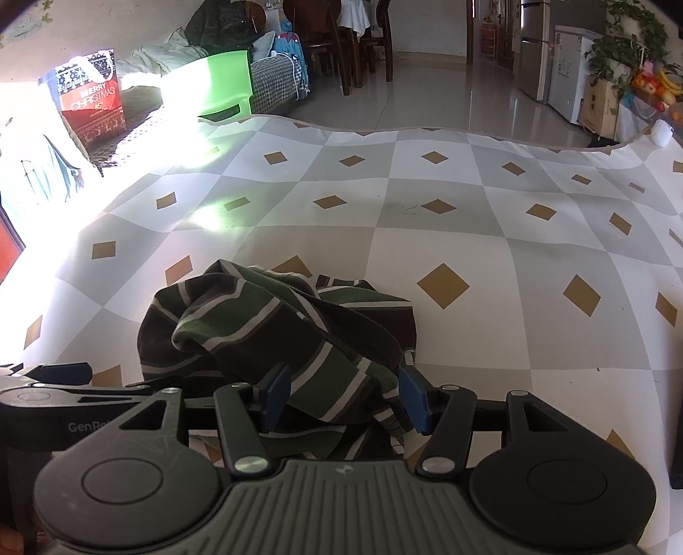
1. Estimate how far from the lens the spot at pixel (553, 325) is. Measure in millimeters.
270 millimeters.
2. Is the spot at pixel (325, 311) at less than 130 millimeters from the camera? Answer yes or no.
No.
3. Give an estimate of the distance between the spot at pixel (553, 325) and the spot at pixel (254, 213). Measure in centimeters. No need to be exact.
44 centimeters.
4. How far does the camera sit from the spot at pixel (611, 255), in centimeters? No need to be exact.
33 centimeters.
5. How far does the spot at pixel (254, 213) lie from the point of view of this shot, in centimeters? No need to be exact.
48 centimeters.
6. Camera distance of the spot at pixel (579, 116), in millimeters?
1412 millimeters.
